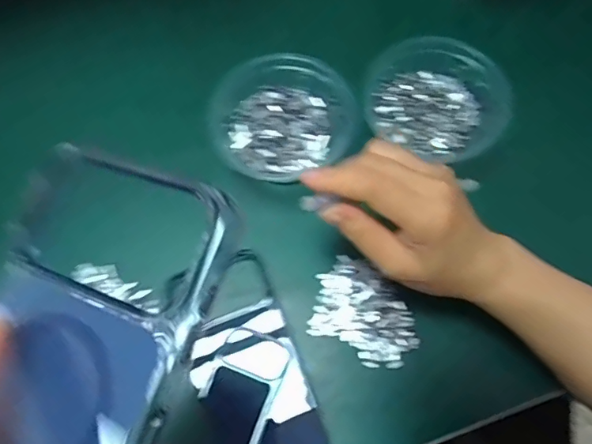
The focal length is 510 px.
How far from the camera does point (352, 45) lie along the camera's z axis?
69.4 centimetres

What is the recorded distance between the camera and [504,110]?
416 millimetres

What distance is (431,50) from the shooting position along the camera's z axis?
435mm

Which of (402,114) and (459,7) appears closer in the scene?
(402,114)

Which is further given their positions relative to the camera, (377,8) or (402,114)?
(377,8)

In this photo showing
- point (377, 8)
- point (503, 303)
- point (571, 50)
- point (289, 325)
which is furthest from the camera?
point (377, 8)

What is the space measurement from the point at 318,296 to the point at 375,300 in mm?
44

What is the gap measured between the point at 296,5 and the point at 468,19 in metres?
0.27

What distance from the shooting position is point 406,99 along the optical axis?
434 mm

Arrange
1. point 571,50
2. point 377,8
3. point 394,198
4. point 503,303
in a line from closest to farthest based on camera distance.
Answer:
point 394,198, point 503,303, point 571,50, point 377,8

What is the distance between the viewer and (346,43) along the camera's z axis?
69.7 cm

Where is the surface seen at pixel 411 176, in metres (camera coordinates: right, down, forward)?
(0.069, -0.027, 0.305)

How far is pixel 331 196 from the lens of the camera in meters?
0.31

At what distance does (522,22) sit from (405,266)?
0.32 metres

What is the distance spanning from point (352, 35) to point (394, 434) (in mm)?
508

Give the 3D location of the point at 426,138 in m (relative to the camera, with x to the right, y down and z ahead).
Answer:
(0.109, -0.070, 0.425)

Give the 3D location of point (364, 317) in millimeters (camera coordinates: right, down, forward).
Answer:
(53, 74, 394)

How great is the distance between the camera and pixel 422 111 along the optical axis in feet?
1.42

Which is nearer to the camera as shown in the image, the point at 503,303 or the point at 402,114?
the point at 503,303

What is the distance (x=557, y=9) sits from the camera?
43.6cm

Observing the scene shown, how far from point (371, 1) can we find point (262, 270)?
39.2cm

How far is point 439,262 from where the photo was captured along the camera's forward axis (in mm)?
306

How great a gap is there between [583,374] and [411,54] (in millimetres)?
283
